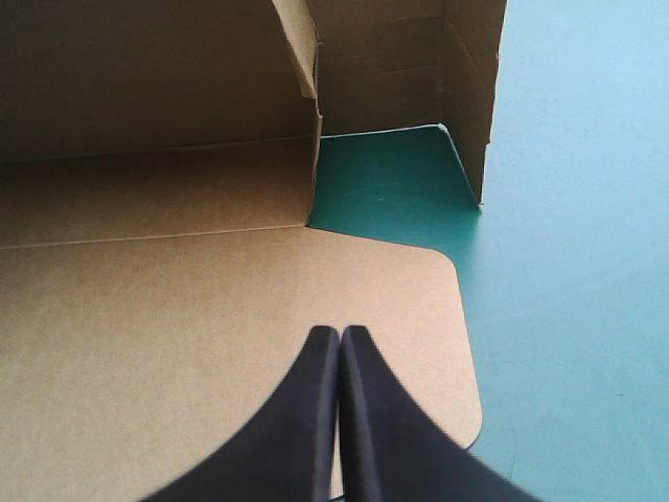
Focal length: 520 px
left or right to line up w/ the flat sheet at 158,294?
(A) right
(B) left
Answer:
(B)
Quick check: fingertips to the flat sheet at 158,294, along the approach axis, how far?
(A) 11.2 cm
(B) 19.4 cm
Answer:
(B)
